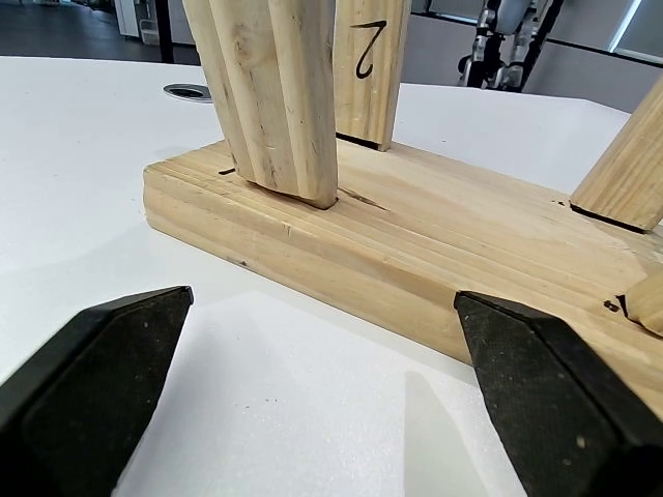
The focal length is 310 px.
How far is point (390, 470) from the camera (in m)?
0.091
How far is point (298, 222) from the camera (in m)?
0.128
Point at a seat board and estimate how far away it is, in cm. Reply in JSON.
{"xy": [342, 268], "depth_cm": 12.5}
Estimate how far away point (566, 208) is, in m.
0.201
